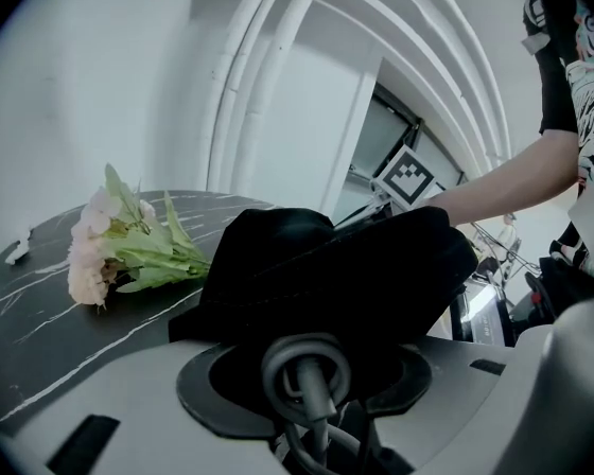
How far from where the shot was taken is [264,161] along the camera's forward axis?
0.800 meters

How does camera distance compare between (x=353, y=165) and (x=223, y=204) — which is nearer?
(x=223, y=204)

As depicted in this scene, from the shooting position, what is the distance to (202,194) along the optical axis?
43.5cm

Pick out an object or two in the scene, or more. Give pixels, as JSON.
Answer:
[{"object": "grey coiled cord", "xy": [306, 366]}]

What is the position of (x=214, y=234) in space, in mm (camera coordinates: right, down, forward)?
(-145, -5, 267)

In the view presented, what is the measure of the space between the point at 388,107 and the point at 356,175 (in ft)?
2.417

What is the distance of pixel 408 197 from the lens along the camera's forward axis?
18.1 cm

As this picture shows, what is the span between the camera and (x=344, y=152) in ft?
3.133

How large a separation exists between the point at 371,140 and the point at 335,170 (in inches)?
32.66

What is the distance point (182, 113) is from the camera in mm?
531

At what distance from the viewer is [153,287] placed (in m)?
0.134

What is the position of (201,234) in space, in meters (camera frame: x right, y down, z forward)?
(-0.165, -0.005, 0.253)

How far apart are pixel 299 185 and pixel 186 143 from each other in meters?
0.641

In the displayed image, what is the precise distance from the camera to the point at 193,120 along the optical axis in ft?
1.649

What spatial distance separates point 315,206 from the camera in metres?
1.095

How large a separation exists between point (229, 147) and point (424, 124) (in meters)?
2.026

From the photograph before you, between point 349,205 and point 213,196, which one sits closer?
point 213,196

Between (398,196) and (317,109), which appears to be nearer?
(398,196)
